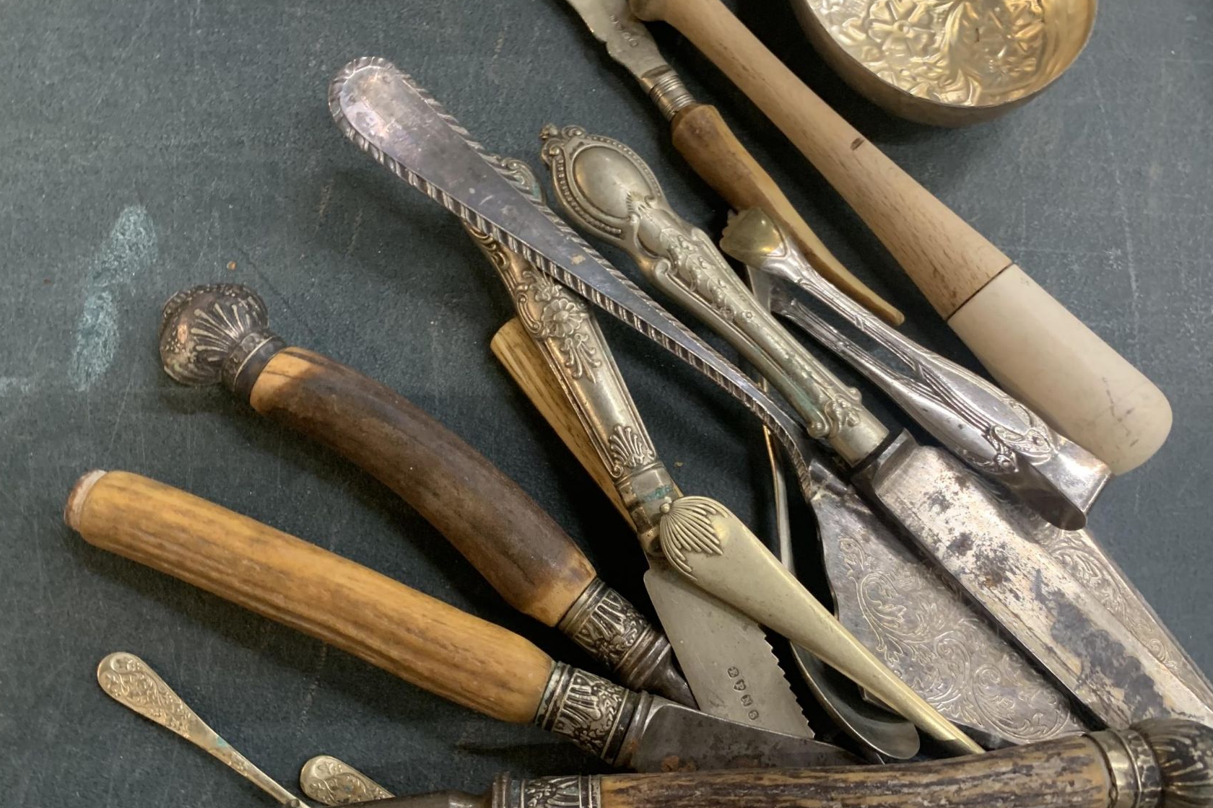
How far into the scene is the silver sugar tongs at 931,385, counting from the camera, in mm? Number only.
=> 277
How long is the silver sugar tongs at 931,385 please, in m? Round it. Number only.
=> 0.10
